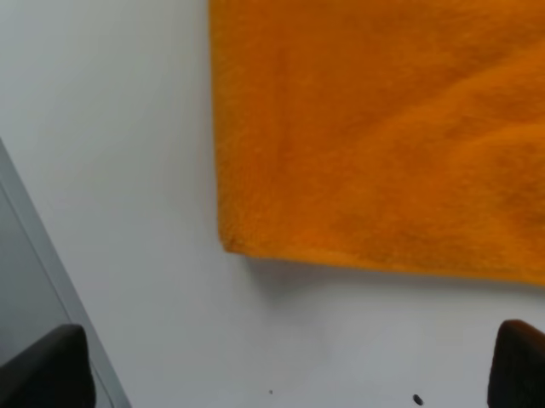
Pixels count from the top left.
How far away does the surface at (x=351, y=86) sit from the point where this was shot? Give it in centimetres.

~21.8 centimetres

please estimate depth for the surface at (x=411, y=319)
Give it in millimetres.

~230 millimetres

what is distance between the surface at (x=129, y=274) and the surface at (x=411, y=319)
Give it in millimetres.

~130 millimetres

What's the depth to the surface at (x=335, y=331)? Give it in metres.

~0.235 metres

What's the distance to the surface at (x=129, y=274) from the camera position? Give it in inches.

~9.5 inches

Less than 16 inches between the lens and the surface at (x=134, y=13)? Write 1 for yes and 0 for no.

1

